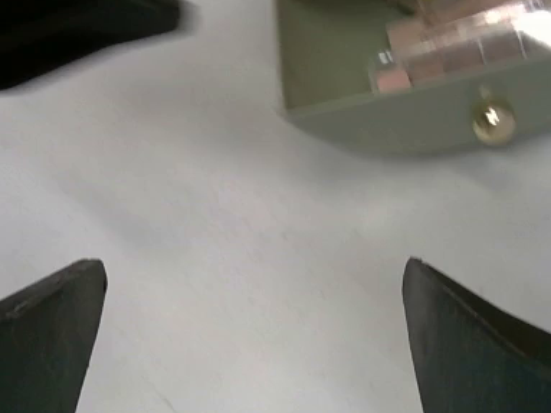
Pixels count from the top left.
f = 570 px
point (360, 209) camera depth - 362 mm.
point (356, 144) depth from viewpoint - 329 mm.
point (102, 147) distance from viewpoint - 466 mm.
